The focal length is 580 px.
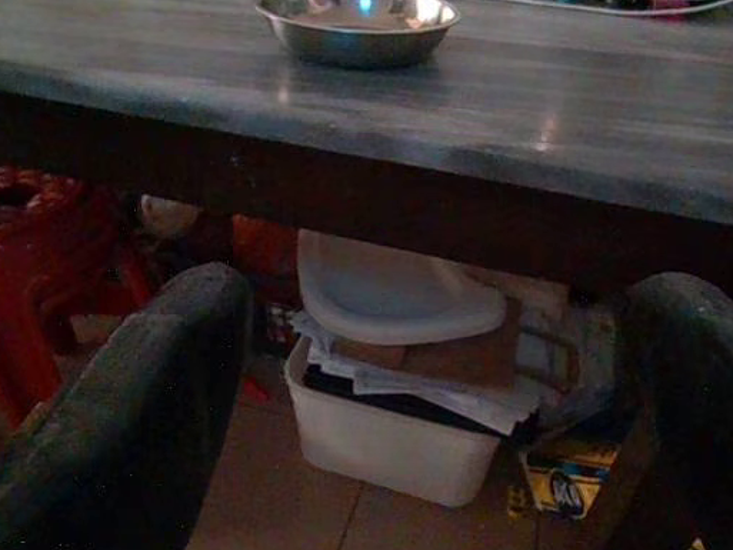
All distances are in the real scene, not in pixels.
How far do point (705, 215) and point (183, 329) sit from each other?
270 millimetres

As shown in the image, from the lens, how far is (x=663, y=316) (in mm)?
86

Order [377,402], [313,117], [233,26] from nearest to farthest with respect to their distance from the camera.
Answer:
1. [313,117]
2. [233,26]
3. [377,402]

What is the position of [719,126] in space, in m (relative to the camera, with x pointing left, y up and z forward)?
(-0.201, 0.085, 0.318)

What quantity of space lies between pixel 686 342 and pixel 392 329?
0.686 m

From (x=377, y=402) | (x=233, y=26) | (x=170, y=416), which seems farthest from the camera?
(x=377, y=402)

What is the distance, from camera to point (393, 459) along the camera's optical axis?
82.6cm

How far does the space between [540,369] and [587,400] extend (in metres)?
0.091

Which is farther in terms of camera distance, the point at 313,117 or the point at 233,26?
the point at 233,26

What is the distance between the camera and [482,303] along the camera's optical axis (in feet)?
2.607

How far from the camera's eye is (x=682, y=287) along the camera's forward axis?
0.279 ft

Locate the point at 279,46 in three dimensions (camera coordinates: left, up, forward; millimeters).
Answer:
(58, 155, 390)

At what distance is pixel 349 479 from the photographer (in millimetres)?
901

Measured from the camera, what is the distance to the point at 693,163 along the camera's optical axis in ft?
0.908

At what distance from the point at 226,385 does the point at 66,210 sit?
68.5 cm

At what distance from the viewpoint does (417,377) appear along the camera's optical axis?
29.04 inches

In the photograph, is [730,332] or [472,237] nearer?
[730,332]

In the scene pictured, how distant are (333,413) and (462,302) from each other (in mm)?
232

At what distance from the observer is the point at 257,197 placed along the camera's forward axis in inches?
14.58

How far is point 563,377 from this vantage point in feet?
2.483

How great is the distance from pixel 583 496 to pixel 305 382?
1.299 feet

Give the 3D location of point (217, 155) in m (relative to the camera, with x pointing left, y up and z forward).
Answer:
(0.090, 0.073, 0.354)

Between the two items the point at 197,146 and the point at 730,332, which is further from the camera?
the point at 197,146
